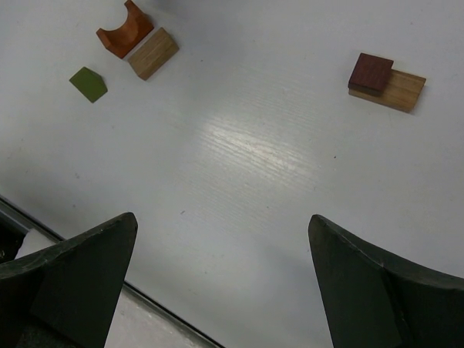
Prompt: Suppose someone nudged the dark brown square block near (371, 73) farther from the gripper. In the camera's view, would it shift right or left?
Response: Right.

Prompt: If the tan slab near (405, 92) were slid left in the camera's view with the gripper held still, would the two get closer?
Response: Yes.

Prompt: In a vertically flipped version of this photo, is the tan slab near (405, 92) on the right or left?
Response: Right.

